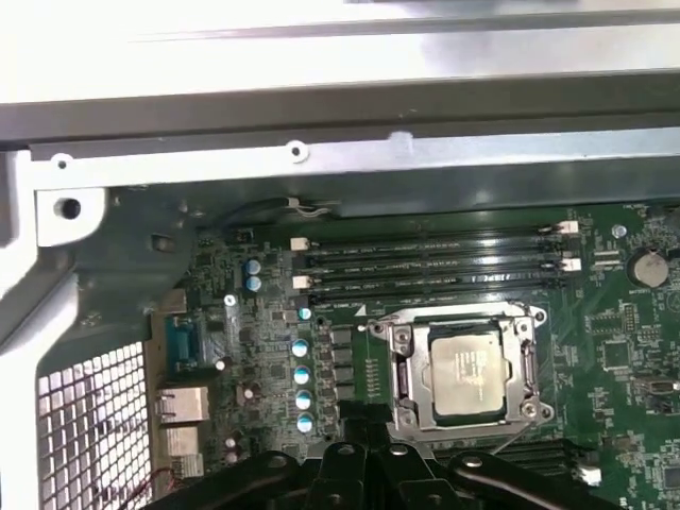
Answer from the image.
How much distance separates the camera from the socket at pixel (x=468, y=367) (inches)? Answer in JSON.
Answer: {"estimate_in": 9.2}
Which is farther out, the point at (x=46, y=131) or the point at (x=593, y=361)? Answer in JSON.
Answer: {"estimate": "point at (x=593, y=361)"}
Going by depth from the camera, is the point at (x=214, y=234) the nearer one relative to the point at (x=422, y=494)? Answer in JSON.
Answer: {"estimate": false}
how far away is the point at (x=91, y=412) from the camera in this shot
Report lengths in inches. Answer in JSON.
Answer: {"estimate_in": 6.1}
